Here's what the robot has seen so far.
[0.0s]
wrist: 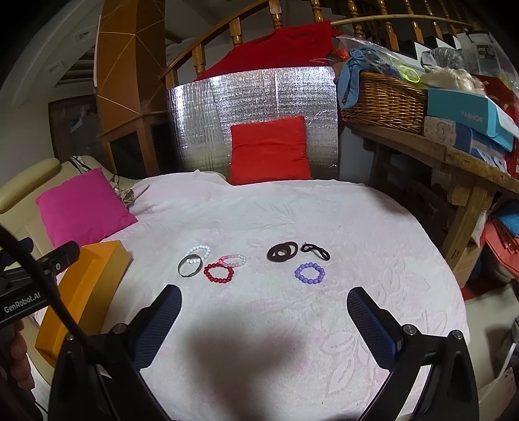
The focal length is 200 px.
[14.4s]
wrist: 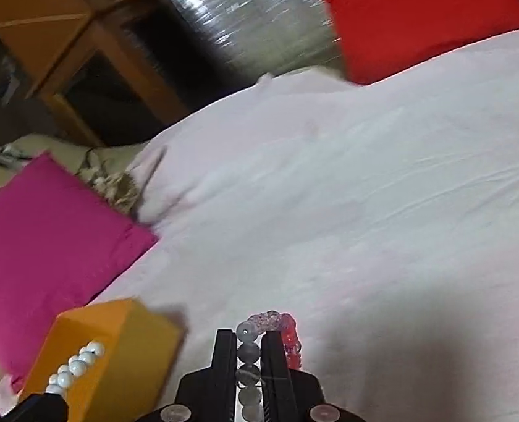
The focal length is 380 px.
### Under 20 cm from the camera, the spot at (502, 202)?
no

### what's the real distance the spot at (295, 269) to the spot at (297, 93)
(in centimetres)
37.3 cm

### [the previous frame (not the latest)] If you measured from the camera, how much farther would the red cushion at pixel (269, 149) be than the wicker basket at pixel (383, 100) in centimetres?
42.9 cm

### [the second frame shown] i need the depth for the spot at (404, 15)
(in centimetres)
62.5 cm

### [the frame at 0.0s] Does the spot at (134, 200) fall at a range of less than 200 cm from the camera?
yes

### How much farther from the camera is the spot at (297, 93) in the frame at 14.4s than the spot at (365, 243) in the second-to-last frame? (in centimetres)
18.7 cm

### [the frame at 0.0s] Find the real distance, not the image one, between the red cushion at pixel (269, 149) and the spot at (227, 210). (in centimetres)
48.5 cm

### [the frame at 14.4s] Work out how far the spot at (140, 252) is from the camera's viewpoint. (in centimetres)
63.4 cm

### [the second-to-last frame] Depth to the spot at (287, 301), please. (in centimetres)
32.6 cm

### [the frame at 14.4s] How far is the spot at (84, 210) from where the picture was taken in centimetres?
65.6 cm

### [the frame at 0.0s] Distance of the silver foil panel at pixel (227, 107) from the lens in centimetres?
98.5 cm

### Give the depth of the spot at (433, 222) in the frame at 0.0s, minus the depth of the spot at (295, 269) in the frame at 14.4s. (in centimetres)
27.6 cm

